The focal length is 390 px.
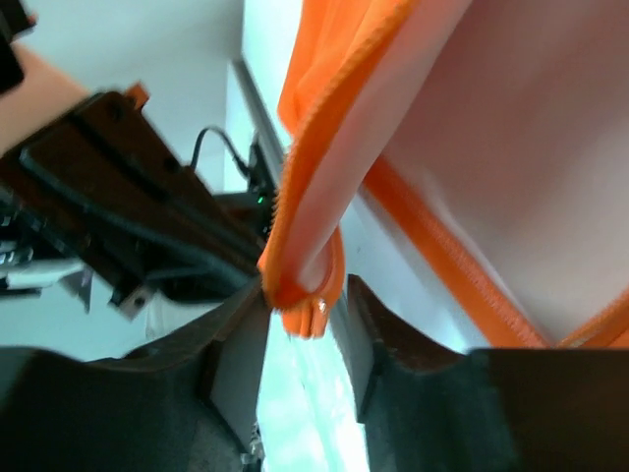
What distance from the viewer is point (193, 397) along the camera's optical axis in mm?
62

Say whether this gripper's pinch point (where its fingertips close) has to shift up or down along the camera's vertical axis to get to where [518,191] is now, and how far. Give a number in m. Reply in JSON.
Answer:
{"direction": "up", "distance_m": 0.034}

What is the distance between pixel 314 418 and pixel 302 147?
0.337 metres

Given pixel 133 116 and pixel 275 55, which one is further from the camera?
pixel 275 55

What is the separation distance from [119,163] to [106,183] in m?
0.011

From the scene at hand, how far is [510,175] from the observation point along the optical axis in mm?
139

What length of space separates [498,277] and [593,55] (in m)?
0.080

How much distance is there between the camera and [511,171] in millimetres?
138

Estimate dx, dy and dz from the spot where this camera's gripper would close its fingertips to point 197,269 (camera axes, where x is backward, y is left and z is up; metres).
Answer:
(-0.029, 0.053, 0.002)

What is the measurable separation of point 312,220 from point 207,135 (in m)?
0.616

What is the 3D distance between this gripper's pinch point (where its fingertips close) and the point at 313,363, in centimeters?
23.2

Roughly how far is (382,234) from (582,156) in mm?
125

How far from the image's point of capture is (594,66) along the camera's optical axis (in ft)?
0.353

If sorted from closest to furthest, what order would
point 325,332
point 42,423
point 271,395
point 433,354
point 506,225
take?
point 42,423 → point 433,354 → point 506,225 → point 325,332 → point 271,395

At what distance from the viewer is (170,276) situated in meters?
0.190

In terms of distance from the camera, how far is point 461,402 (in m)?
0.035

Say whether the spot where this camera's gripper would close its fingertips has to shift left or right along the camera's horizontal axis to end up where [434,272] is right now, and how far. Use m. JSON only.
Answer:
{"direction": "right", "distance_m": 0.060}

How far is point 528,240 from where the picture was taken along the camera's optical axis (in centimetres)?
13.5

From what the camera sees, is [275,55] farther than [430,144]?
Yes

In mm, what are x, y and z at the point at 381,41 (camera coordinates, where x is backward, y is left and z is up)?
(-102, -16, 51)

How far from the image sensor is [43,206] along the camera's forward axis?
0.159 metres

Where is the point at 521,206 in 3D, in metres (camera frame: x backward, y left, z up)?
(-0.136, -0.070, 0.009)

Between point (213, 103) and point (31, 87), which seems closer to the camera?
point (31, 87)

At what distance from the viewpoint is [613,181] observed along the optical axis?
106 mm

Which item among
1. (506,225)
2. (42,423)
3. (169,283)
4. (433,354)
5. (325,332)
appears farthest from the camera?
(325,332)

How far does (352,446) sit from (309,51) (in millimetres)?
290

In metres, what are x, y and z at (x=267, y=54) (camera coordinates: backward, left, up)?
(-0.423, 0.061, 0.197)
